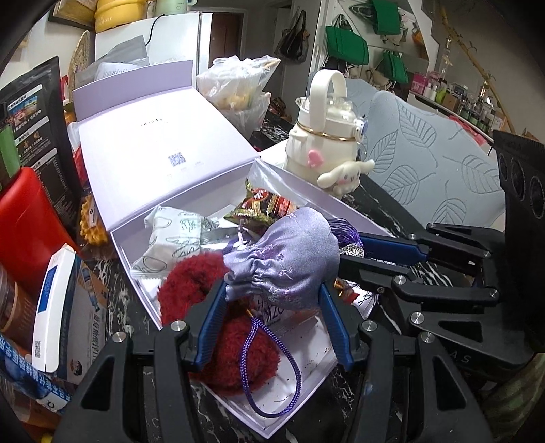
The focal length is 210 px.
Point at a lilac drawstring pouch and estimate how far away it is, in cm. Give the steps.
Position in the image: (290, 256)
Endpoints: (250, 294), (336, 238)
Span in the image = √((336 - 250)² + (294 - 238)²) = 103 px
Real span ≈ 5.6 cm
Depth = focal length · real span / span in the image = 210 · 5.6 / 103 = 11.4 cm
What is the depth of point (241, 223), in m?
0.204
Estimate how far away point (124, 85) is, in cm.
21.0
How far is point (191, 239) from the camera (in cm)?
17.3
